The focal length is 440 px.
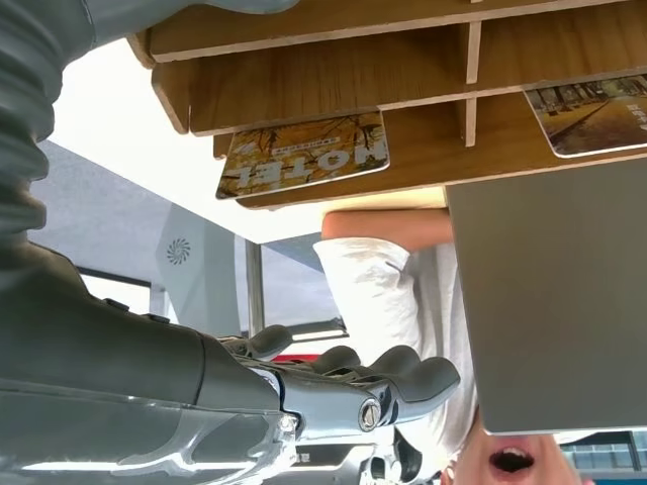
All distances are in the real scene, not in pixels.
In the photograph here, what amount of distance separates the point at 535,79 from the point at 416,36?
0.142 ft

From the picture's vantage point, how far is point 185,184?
18.30 inches

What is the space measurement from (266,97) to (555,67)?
9.8cm

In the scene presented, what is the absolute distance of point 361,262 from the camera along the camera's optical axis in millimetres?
557

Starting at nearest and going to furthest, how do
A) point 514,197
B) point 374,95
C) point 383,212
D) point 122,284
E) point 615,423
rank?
point 374,95, point 615,423, point 514,197, point 383,212, point 122,284

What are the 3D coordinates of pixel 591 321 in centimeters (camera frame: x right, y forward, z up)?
(15.5, 24.3, -4.6)

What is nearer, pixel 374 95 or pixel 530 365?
pixel 374 95

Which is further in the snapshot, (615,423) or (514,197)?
(514,197)

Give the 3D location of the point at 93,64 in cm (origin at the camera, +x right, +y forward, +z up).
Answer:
(-15.0, 28.9, 11.6)

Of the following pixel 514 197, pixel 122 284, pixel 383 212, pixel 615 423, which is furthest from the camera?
pixel 122 284

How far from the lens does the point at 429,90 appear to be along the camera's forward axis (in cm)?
14.4

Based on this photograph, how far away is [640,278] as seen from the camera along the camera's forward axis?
0.246 meters

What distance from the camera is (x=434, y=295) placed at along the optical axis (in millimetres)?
576

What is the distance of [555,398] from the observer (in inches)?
8.99

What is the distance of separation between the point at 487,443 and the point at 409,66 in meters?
0.512

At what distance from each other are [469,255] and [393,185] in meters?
0.145

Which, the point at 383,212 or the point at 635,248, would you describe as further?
the point at 383,212

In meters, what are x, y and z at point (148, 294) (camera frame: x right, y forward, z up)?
(-1.416, 3.575, -0.422)

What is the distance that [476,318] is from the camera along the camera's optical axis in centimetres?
26.7

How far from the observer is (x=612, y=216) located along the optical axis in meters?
0.271

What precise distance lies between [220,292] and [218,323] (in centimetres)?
10.8

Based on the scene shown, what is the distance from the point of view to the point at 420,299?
1.883ft

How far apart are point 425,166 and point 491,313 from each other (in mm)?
138
